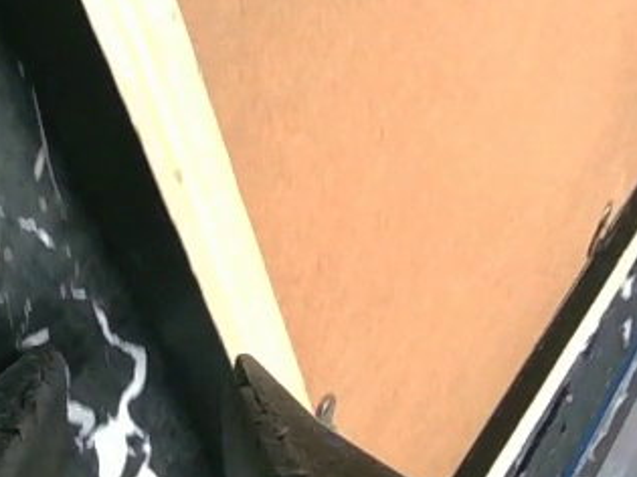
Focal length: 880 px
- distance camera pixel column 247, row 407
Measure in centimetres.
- I'd estimate 11.6 centimetres.
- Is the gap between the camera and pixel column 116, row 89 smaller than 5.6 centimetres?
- No
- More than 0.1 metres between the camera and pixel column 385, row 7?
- Yes
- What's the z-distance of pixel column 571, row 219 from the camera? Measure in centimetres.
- 33.7 centimetres, roughly.
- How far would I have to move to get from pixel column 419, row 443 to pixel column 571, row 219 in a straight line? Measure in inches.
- 4.4 inches
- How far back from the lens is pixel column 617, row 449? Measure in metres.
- 0.583 metres or so.
